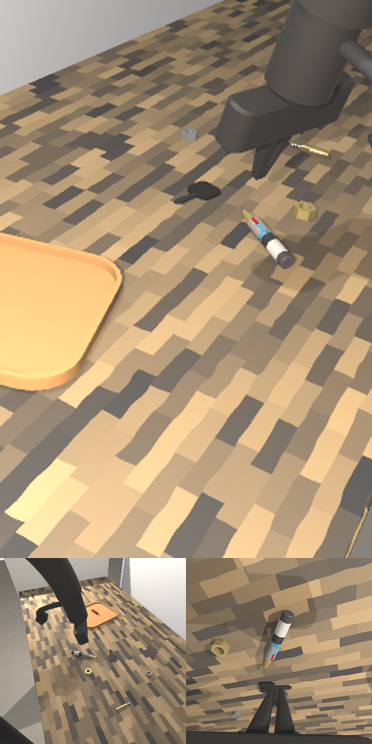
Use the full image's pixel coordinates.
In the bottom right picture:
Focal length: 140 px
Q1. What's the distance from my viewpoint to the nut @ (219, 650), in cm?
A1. About 18.9 cm from the camera.

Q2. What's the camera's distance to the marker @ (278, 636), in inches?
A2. Approximately 6.1 in.

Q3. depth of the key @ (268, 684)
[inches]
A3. Approximately 9.0 in.

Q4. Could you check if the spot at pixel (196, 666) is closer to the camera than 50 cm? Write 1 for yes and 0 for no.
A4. 1

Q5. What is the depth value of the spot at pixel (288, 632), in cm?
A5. Roughly 16.6 cm.

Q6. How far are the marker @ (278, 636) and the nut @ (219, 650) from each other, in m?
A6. Close to 0.088 m.

